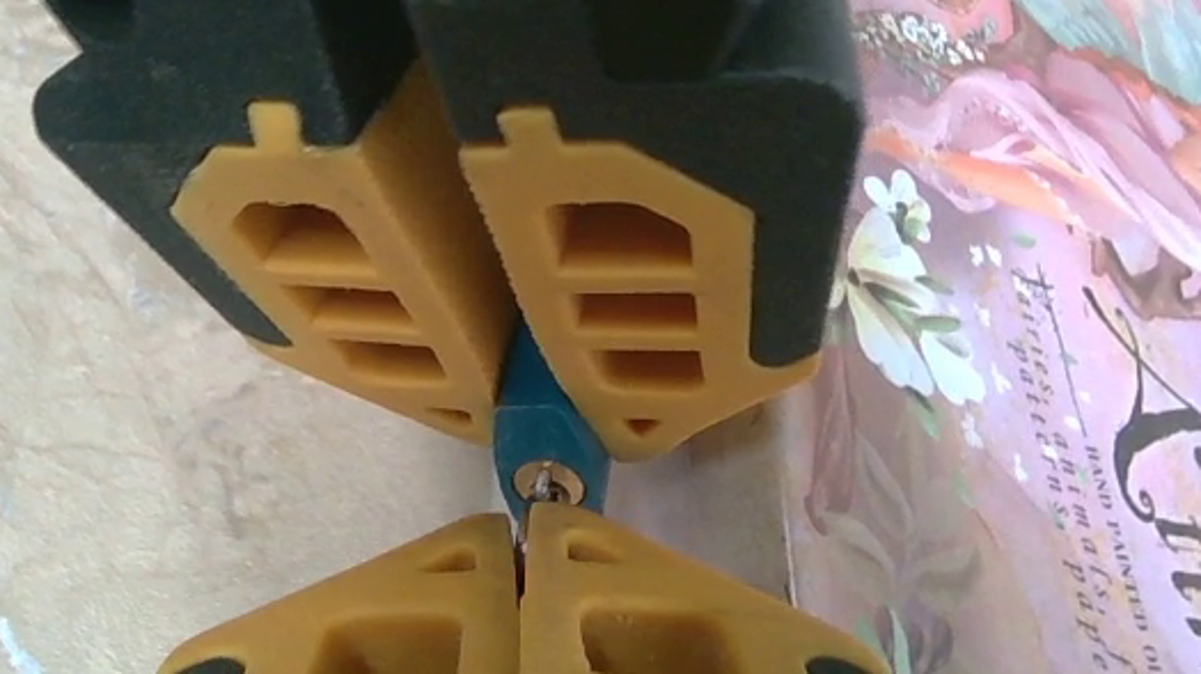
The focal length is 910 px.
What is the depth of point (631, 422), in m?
0.098
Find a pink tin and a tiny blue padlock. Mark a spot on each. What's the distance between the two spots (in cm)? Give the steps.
Pink tin: at (1030, 212), depth ≈ 16.4 cm
Tiny blue padlock: at (542, 427), depth ≈ 9.4 cm
Offset in the image plane ≈ 9.4 cm
Depth offset = 16.4 - 9.4 = 7.0 cm
Total distance = √(offset in the image plane² + depth offset²) = √(9.4² + 7.0²) = 11.7 cm
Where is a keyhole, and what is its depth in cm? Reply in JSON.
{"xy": [548, 477], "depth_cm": 9.7}
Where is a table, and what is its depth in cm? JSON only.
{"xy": [1, 443], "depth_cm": 16.7}
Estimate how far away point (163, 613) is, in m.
0.163
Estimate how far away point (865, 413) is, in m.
0.130
